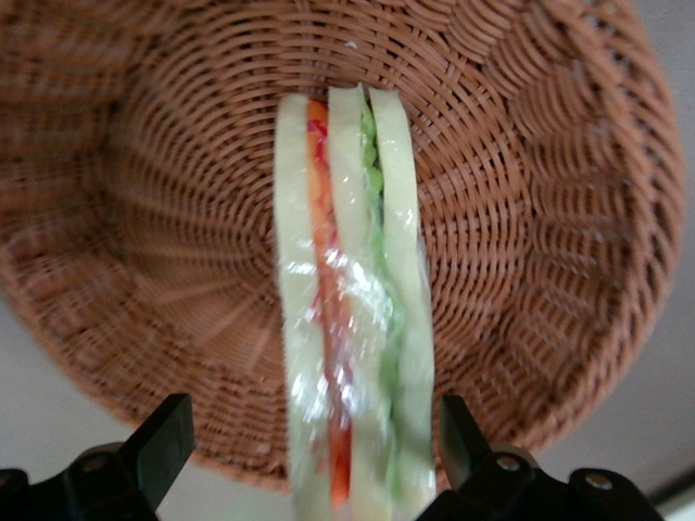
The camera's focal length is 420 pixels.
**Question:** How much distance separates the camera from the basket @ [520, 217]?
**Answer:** The depth is 7.6 inches.

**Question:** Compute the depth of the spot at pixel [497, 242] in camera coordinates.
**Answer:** That's 7.9 inches.

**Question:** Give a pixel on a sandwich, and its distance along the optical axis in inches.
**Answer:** [348, 316], 5.6 inches

